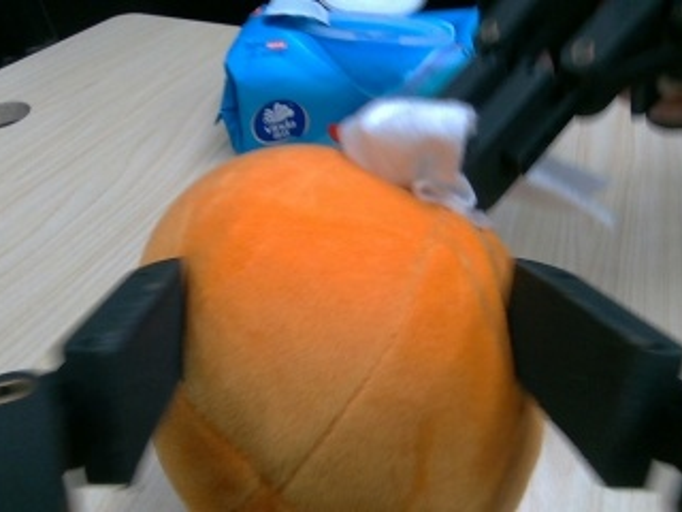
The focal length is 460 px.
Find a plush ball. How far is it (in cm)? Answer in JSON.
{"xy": [352, 408], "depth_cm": 7.7}
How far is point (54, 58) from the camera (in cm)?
47.0
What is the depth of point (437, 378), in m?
0.080
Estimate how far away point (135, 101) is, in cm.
39.4
